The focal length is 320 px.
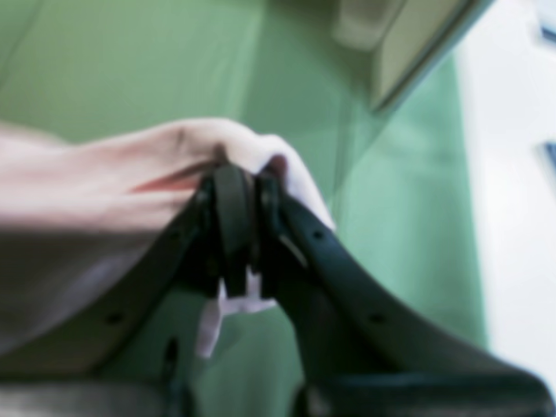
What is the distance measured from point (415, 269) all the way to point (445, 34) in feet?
0.757

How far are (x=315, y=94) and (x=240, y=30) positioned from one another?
0.125 metres

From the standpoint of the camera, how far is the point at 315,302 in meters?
0.074

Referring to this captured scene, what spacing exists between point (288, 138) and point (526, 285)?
31.8cm

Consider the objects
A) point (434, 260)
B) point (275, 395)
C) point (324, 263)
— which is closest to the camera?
point (324, 263)

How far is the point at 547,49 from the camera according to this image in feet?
1.806

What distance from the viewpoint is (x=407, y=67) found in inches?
14.04

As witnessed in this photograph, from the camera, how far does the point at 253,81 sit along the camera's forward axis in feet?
1.230

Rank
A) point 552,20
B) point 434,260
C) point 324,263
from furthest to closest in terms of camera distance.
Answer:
point 552,20
point 434,260
point 324,263

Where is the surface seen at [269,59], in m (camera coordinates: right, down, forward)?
(-0.012, -0.183, 0.392)

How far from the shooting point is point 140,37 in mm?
353

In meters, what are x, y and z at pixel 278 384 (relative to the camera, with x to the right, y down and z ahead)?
(-0.001, 0.155, 0.280)

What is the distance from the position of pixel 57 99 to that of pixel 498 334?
20.58 inches

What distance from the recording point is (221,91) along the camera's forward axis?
359 mm

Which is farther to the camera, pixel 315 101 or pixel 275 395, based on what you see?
pixel 315 101

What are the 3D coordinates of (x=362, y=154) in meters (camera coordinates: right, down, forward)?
(0.097, -0.063, 0.382)

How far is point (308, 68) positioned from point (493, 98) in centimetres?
27.4

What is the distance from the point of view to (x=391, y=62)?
1.297 ft

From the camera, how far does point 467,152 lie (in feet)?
1.402

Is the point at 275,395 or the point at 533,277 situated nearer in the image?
the point at 275,395

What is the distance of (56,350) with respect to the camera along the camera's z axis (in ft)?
0.154

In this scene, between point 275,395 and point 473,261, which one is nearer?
point 275,395

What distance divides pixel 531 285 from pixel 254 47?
0.429 m
